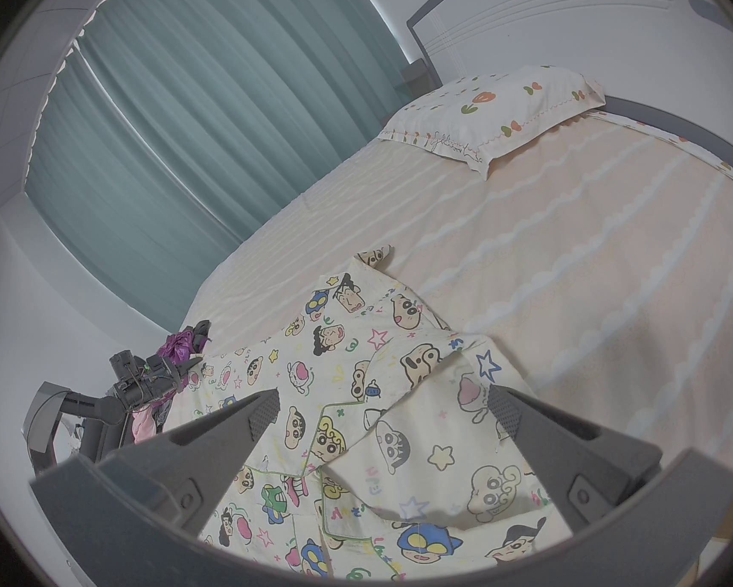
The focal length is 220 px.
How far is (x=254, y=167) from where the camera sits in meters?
1.23

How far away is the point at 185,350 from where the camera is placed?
1.908 feet

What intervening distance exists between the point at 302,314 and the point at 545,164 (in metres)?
0.47

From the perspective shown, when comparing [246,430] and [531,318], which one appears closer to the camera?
[246,430]

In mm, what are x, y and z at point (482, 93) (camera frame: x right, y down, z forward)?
(233, -406, 310)

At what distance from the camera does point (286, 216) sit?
0.97 m

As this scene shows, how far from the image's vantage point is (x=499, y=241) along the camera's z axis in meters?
0.23

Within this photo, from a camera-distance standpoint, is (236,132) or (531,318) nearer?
(531,318)

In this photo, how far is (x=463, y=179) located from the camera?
35.0cm

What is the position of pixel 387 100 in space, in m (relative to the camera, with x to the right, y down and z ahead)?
(0.124, -1.254, 1.136)

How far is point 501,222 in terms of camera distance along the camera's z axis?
0.819 feet

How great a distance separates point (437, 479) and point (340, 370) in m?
0.15

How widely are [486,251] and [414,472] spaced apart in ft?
0.79

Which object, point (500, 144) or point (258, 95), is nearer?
point (500, 144)

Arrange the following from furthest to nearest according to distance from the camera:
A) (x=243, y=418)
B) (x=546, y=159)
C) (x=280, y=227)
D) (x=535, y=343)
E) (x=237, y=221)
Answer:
(x=237, y=221) → (x=280, y=227) → (x=546, y=159) → (x=535, y=343) → (x=243, y=418)

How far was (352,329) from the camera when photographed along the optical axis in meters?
0.27

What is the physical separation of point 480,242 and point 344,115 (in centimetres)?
138.1

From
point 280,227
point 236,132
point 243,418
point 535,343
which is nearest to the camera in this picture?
point 243,418

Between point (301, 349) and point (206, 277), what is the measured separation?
1948 millimetres

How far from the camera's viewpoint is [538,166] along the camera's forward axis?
26.1 centimetres

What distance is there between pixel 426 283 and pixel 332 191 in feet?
2.15

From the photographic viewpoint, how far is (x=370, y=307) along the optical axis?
10.92 inches

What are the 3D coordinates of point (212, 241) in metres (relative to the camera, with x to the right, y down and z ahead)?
(-1.217, -0.393, 1.506)
